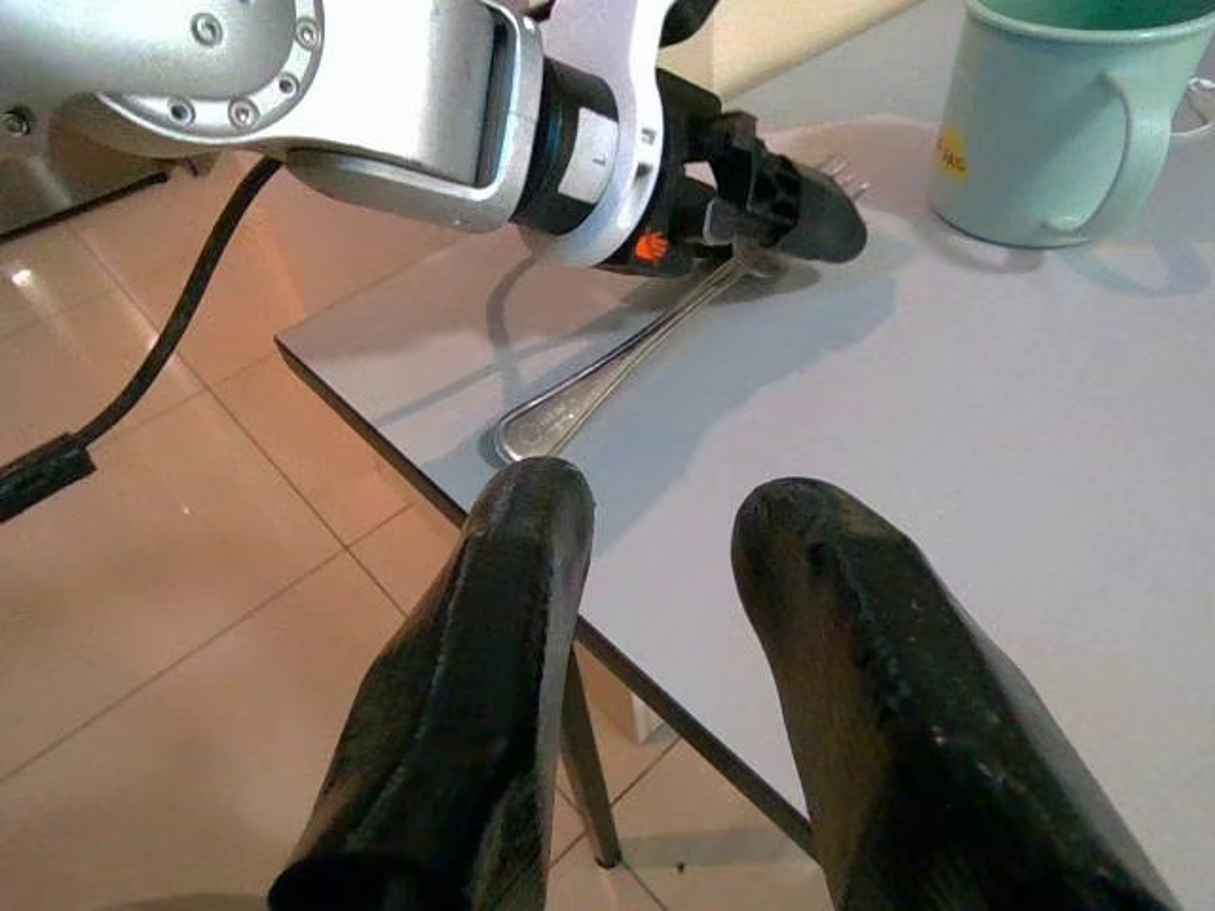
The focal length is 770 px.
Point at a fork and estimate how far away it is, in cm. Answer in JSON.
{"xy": [627, 363], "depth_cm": 28.1}
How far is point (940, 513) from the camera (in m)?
0.223
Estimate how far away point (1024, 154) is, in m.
0.279
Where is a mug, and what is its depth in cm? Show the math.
Position in the image: (1045, 114)
Edge pixels: (946, 99), (1172, 132)
Apparent size = √((1172 - 946)² + (132 - 99)²) = 228 px
Actual size ≈ 7.9 cm
Distance = focal length · actual size / apparent size = 770 · 7.9 / 228 = 26.7 cm
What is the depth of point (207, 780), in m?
0.885
